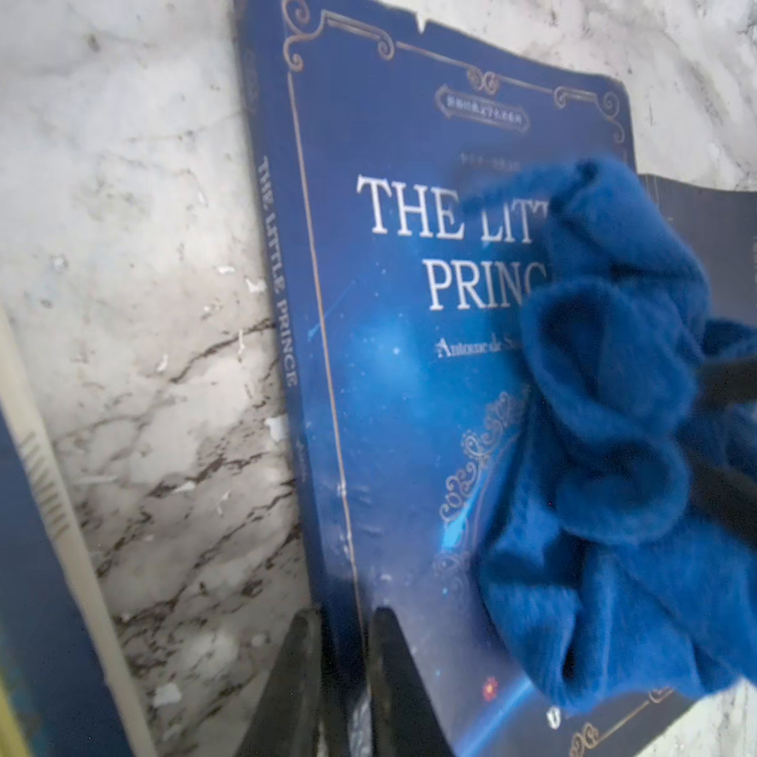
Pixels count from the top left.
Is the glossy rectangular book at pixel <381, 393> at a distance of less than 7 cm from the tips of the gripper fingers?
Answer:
Yep
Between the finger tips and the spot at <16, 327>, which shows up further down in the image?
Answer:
The finger tips
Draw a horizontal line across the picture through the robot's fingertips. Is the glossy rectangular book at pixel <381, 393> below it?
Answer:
Nope
